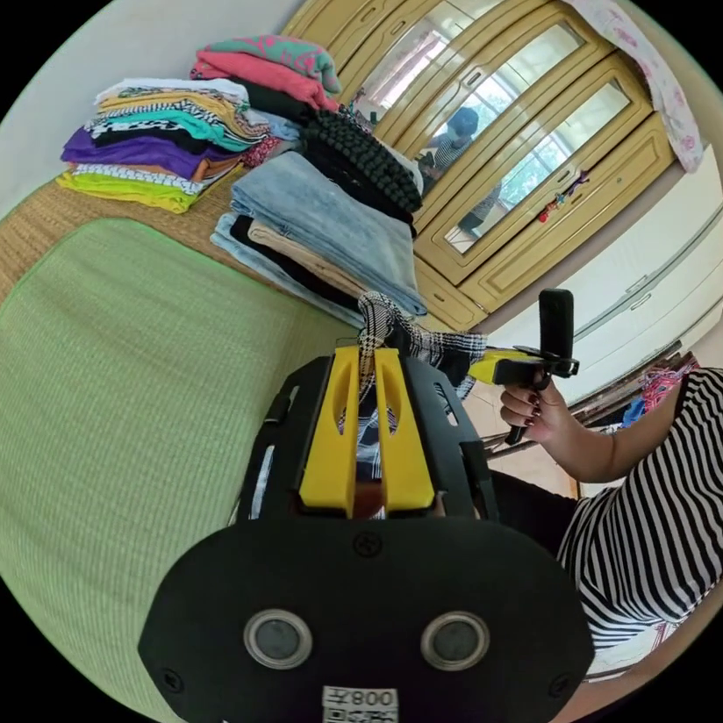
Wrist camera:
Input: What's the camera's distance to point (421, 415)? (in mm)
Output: 86 mm
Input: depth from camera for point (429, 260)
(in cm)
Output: 138.4 cm
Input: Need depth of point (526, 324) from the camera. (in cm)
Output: 151.8 cm
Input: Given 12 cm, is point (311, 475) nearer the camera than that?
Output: Yes
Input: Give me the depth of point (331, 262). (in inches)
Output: 15.5 in
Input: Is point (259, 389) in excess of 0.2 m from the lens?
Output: Yes
